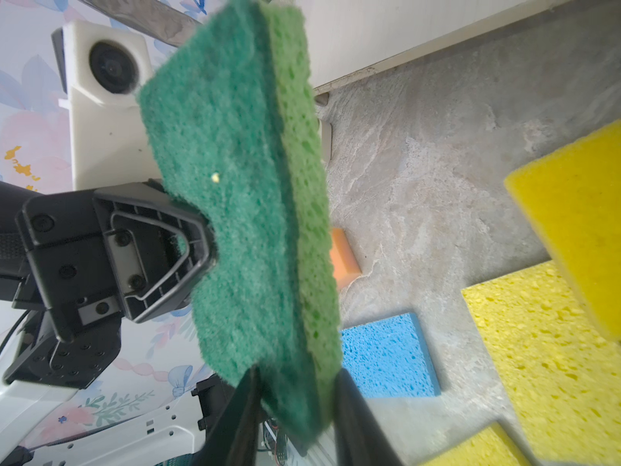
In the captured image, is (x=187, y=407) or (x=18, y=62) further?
(x=18, y=62)

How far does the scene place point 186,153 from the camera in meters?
0.087

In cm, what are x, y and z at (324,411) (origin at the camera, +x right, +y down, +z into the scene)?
(0.4, 5.0, 7.9)

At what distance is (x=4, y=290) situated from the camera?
6.48 inches

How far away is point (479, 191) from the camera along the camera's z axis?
254 mm

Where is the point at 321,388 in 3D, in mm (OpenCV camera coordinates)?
(3, 43, 78)

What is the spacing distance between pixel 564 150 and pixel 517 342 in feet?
0.449

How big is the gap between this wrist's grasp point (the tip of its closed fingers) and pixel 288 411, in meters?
0.012

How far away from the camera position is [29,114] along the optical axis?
1.390 feet

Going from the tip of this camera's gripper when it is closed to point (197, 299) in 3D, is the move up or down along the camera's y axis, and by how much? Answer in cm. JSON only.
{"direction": "up", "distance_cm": 2.3}

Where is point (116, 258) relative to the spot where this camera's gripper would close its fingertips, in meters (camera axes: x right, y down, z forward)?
(-0.090, -0.039, 0.030)

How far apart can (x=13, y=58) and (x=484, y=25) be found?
2.190 feet

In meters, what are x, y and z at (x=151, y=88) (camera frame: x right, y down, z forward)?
(-0.056, -0.048, 0.089)

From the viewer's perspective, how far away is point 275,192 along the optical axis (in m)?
0.066

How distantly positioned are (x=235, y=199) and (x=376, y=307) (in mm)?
295

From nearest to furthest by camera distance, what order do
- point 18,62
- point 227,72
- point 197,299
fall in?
1. point 227,72
2. point 197,299
3. point 18,62

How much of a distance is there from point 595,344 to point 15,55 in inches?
31.27

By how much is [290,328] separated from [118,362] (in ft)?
2.353

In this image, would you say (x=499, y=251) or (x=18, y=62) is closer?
(x=499, y=251)

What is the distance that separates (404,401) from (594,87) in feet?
1.012

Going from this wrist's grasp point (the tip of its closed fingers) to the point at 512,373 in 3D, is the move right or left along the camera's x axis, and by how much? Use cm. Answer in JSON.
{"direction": "right", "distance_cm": 16.5}

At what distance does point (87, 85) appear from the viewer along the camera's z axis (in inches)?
4.73

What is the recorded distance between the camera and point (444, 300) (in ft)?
0.894

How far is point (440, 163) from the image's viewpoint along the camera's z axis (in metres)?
0.283

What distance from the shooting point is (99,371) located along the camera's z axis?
21.5cm

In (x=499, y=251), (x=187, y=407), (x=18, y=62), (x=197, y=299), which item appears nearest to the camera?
(x=197, y=299)

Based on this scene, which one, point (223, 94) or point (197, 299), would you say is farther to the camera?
point (197, 299)
